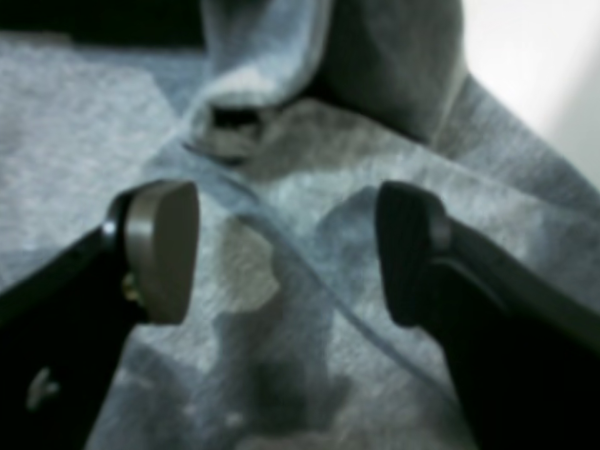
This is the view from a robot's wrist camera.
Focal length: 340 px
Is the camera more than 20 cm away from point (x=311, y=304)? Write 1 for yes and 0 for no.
0
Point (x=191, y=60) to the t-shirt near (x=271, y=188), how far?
6.2 cm
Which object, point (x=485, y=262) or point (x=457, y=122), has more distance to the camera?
point (x=457, y=122)
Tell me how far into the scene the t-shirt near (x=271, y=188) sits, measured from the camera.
11.9 cm
